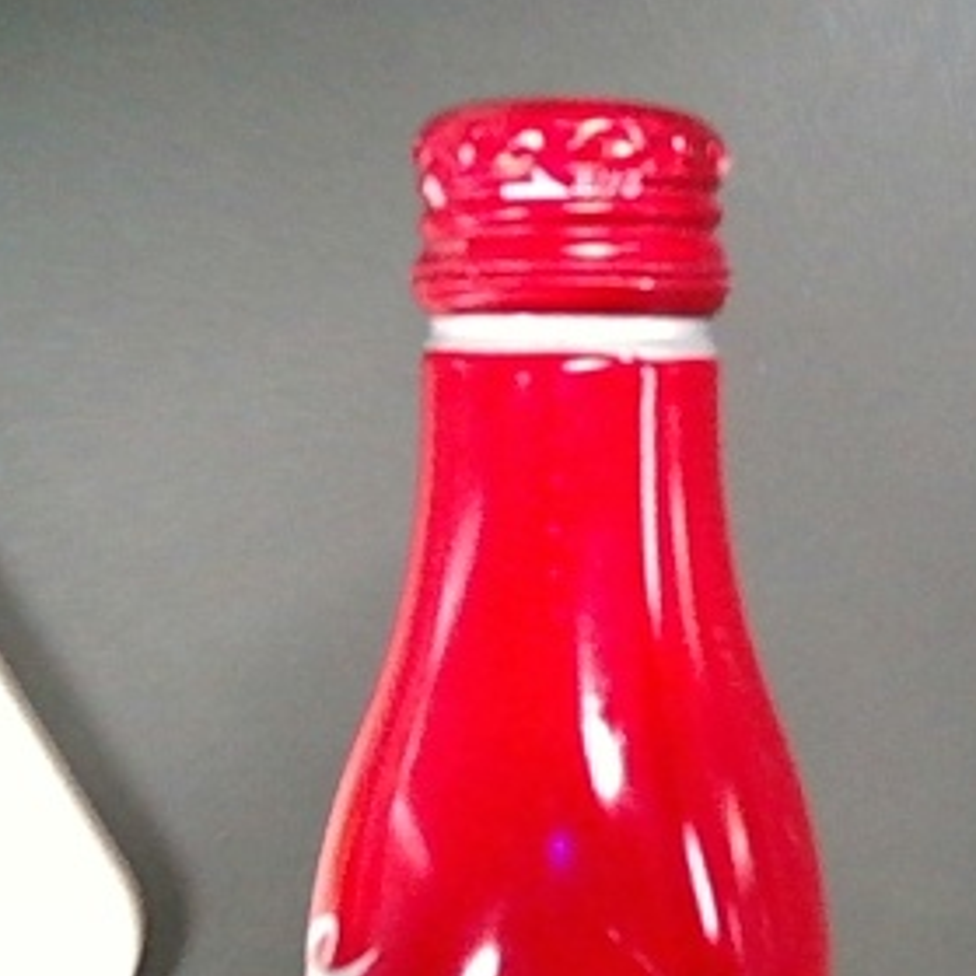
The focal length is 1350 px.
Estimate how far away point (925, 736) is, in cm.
33.4
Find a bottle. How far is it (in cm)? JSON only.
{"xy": [568, 939], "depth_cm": 10.2}
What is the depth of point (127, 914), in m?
0.337
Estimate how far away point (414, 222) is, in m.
0.310
